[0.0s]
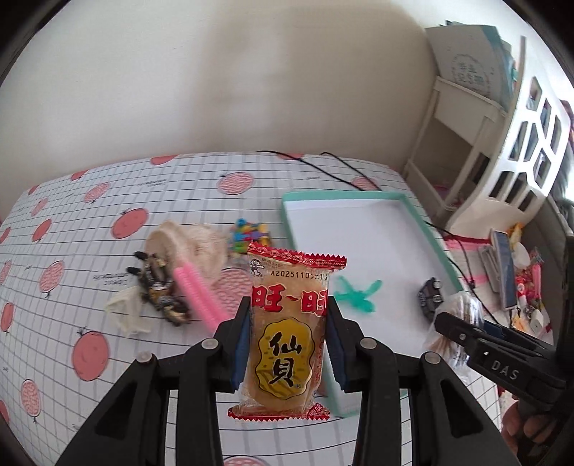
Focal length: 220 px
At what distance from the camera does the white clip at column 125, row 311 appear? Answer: 205 mm
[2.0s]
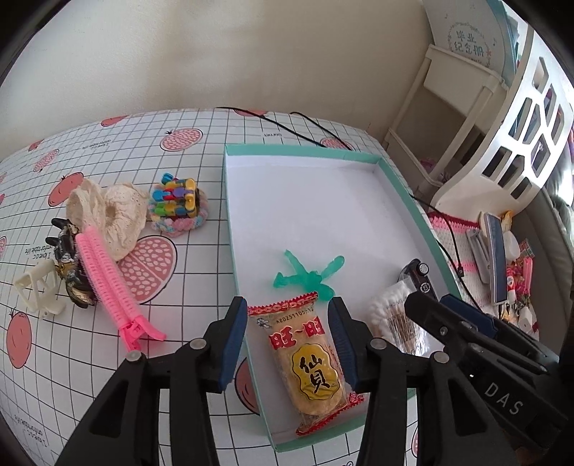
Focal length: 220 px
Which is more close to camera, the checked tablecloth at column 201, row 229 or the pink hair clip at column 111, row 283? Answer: the pink hair clip
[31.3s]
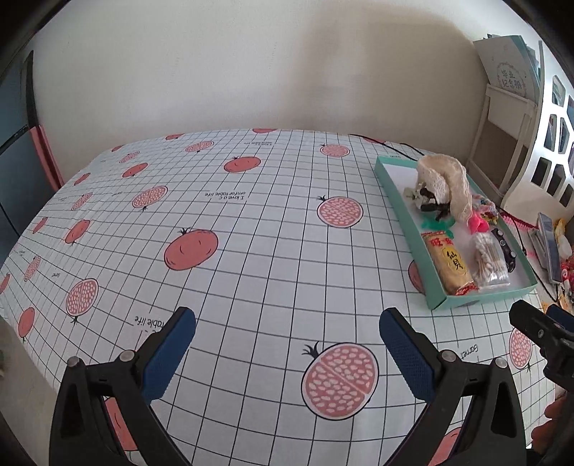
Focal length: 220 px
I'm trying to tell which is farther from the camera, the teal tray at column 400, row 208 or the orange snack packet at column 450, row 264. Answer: the teal tray
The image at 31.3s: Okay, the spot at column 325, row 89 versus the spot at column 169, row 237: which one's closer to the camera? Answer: the spot at column 169, row 237
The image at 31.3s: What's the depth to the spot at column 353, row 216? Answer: 286 mm
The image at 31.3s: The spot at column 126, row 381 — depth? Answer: 47 mm
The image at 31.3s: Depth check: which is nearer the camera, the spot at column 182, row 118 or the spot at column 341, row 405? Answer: the spot at column 341, row 405
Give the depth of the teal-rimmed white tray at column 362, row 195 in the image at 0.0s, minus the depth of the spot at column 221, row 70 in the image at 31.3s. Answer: -131 mm
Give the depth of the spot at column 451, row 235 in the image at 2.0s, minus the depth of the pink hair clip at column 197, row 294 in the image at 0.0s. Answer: 105 mm
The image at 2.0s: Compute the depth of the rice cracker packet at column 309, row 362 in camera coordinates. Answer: 130 mm
